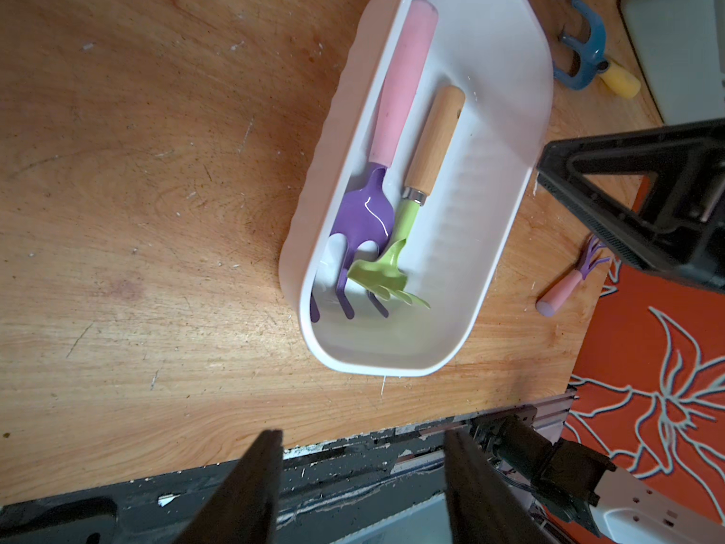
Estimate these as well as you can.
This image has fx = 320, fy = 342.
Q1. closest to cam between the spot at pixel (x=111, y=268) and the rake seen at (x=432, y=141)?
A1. the spot at pixel (x=111, y=268)

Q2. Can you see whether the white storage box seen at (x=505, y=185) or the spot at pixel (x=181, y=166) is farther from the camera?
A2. the white storage box seen at (x=505, y=185)

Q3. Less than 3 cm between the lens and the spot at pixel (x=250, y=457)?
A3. no

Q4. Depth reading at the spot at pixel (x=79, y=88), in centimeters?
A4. roughly 14 cm

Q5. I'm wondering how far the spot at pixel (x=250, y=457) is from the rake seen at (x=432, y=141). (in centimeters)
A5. roughly 23 cm

